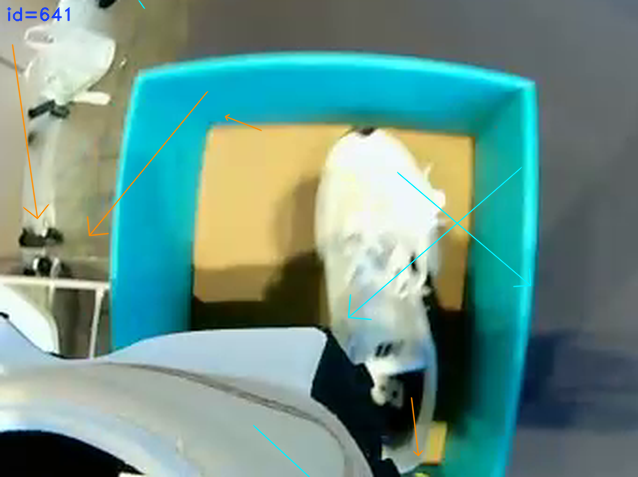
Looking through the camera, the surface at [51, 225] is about 127 cm away.
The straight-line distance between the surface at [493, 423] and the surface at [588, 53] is 46 cm.
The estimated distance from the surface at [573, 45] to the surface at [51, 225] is 160 cm.
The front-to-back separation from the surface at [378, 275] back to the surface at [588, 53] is 9 cm.
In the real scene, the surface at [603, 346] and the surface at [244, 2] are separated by 60 cm, point to point.
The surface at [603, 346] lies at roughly 36 cm from the camera.
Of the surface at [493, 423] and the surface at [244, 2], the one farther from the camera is the surface at [244, 2].
